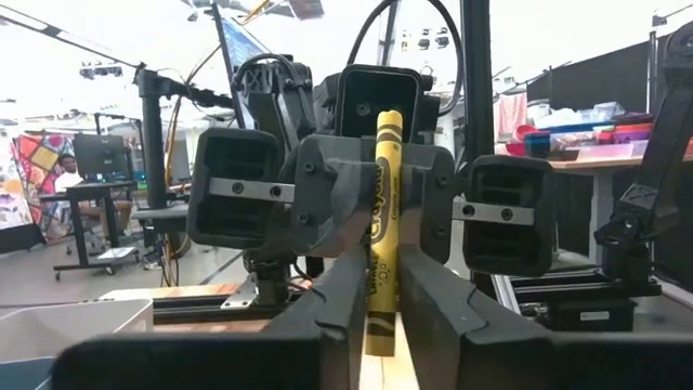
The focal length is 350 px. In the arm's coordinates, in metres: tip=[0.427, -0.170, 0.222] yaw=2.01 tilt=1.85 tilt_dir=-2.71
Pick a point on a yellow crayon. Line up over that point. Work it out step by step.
Yellow crayon: pixel (381, 232)
Going straight down, the gripper lands at: (382, 259)
Gap right in the image ≈ -0.001 m
Gap up in the image ≈ -0.009 m (measured in the arm's xy plane; from this camera angle, the point appears above the landing spot)
Image right, in the arm's axes = (cos(yaw), sin(yaw)) = (cos(2.01), sin(2.01)) = (-0.425, 0.905)
Image up, in the arm's axes = (-sin(yaw), cos(yaw)) = (-0.905, -0.425)
Move = gap right × image right + gap up × image up = -0.001 × (-0.425, 0.905) + (-0.009) × (-0.905, -0.425) = (0.009, 0.003) m
New position = tip + move = (0.427, -0.170) + (0.009, 0.003) = (0.436, -0.167) m
Length of the move = √(0.009² + 0.003²) = 0.009 m
Lined up already (within 0.02 m)? 0.009 < 0.02, so yes
